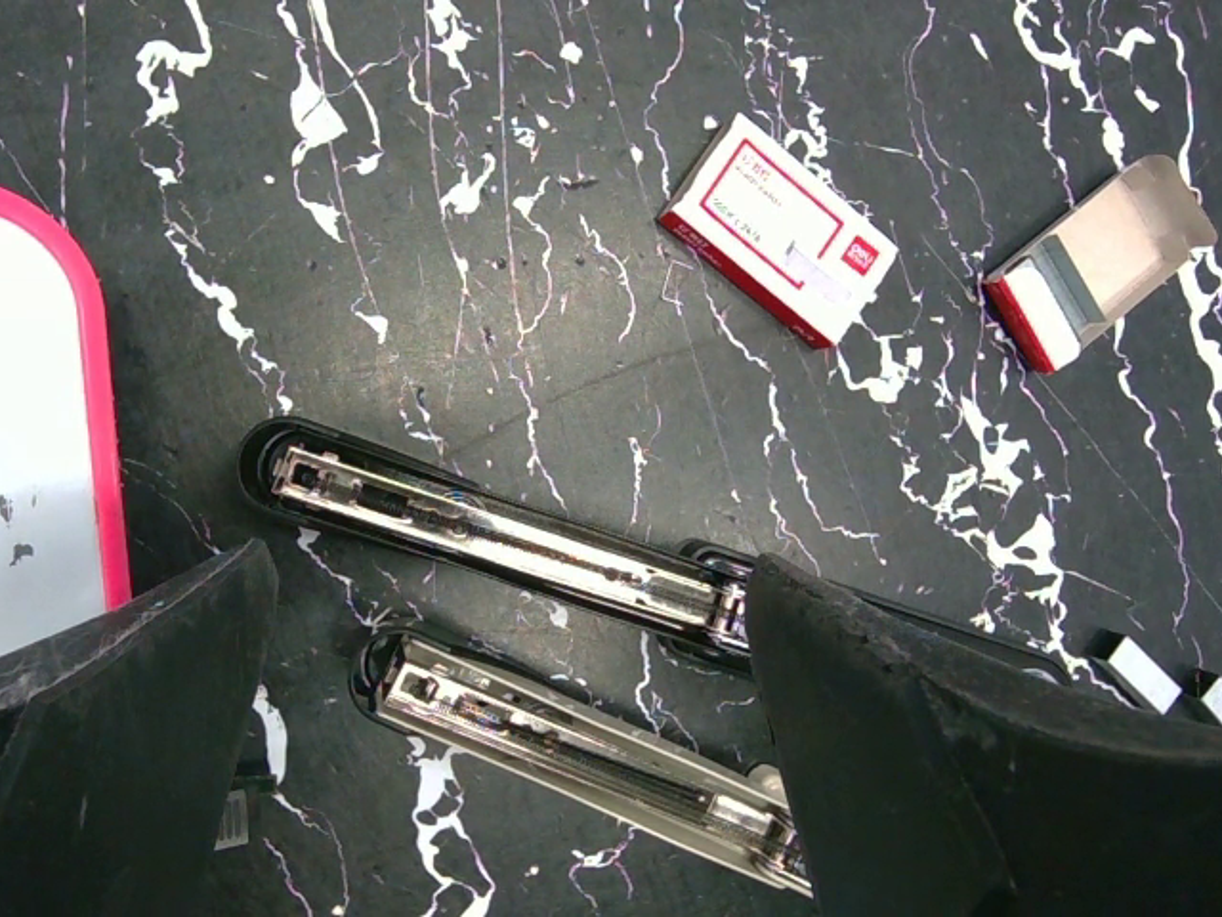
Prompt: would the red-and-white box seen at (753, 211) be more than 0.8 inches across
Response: yes

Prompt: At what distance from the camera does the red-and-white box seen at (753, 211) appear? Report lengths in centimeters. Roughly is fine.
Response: around 25 centimeters

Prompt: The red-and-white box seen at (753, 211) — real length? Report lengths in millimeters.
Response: around 69 millimeters

